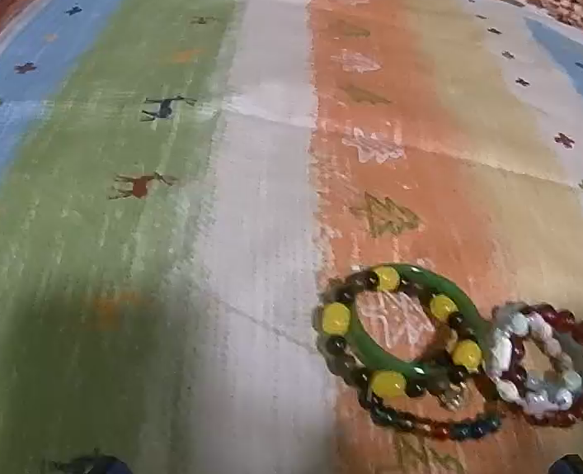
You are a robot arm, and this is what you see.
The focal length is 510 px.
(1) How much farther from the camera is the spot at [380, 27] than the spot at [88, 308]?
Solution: 10.9 in
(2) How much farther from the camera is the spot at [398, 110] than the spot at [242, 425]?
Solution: 7.6 in
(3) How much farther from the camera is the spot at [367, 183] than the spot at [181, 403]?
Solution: 4.7 in
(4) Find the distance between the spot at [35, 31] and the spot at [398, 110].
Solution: 13.1 in
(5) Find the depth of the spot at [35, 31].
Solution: 15.7 in
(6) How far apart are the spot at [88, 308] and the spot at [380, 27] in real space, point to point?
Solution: 16.4 in
